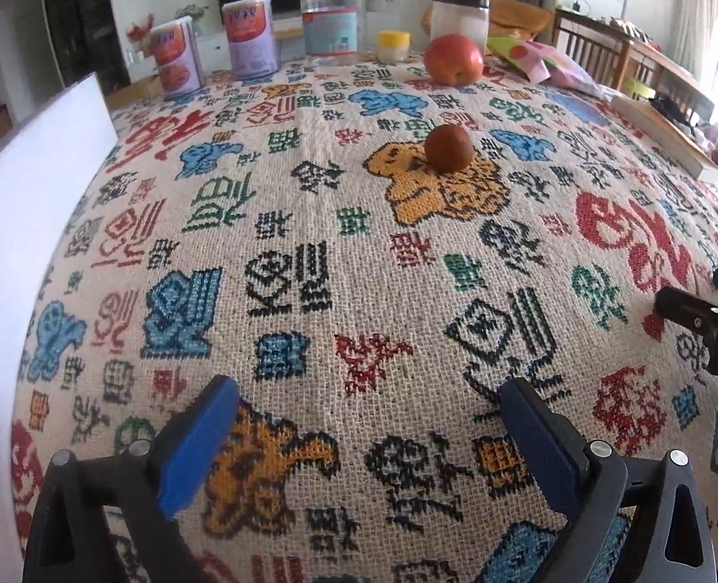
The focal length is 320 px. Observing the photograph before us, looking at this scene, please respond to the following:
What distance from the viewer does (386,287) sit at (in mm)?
142

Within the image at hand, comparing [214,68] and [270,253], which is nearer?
[270,253]

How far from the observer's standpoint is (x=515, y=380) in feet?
0.33

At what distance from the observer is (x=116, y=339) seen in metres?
0.13

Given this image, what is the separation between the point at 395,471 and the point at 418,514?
0.70 inches

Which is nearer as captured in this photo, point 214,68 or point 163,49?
point 163,49

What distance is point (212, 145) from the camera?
234 millimetres

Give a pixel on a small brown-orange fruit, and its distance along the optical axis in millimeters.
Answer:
(449, 148), 177 millimeters

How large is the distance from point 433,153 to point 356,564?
21.1cm

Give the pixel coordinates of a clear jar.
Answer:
(332, 20)

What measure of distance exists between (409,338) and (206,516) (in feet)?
0.35

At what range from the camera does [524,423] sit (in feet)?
0.29

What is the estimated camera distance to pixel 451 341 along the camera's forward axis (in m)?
0.12

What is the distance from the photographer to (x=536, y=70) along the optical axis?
0.32m

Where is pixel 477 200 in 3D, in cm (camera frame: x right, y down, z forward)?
(7.0, -5.4, 17.7)

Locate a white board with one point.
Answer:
(23, 236)

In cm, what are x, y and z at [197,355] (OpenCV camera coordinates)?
(-6.9, 2.7, 12.4)

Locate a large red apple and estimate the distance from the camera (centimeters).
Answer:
[453, 60], 26.7 centimeters

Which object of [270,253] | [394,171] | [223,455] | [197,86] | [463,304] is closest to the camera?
[223,455]

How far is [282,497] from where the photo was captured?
0.09m

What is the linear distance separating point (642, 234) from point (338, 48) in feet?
1.33
